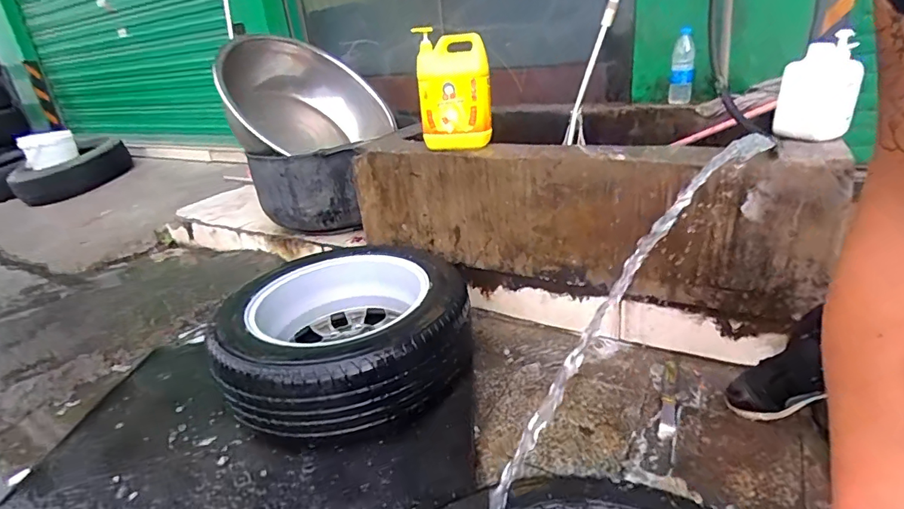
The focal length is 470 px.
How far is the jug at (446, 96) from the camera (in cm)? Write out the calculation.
Edges: (430, 26), (443, 150)
Real size ≈ 35.5 cm
Size in the image = √((443 - 430)² + (150 - 26)²) = 125 px
Distance = focal length × real size / size in the image = 470 × 35.5 / 125 = 133.5 cm
